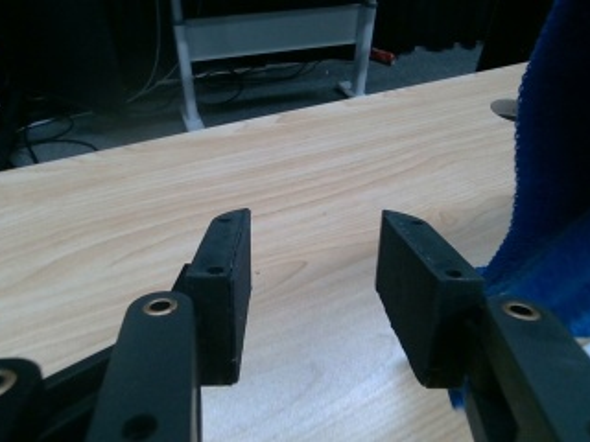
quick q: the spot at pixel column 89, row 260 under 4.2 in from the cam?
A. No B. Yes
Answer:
A
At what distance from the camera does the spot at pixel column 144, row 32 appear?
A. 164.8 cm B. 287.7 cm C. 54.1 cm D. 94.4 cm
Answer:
A
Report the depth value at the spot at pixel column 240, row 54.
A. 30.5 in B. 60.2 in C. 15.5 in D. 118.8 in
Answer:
B
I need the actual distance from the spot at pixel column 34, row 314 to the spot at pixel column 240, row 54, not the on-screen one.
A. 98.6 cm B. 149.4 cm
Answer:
B
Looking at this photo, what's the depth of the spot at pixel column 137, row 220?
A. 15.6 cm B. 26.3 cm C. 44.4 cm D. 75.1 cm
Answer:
B
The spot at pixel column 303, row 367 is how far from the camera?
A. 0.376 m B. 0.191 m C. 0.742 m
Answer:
B
